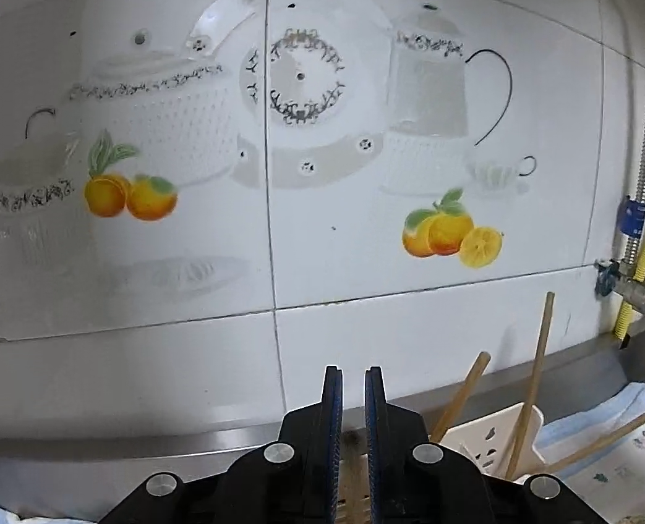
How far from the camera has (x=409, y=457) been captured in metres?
0.072

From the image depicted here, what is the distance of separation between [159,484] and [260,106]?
0.721 ft

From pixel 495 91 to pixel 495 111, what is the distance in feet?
0.057

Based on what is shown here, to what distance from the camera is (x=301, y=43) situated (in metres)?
0.219

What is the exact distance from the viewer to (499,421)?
0.874ft

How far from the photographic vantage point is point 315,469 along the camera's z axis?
2.86 inches

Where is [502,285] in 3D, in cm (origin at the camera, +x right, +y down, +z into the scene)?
(16.7, 2.0, 32.7)

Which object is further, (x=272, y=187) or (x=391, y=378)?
(x=391, y=378)

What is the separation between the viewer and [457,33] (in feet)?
0.780

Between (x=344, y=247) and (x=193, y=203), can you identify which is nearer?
(x=193, y=203)

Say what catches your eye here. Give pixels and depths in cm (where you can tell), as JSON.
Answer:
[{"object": "holder", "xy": [486, 439], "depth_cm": 27.2}, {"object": "blurred chopstick", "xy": [350, 476]}]

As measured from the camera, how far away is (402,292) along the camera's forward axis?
303 millimetres

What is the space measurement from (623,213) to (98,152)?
1.645 ft

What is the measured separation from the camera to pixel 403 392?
13.39 inches

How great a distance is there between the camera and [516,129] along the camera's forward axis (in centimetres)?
27.6

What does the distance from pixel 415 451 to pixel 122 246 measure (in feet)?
0.756

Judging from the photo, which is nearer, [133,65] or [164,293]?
[133,65]

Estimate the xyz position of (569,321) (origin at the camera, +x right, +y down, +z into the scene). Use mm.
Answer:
(289, 67, 377)
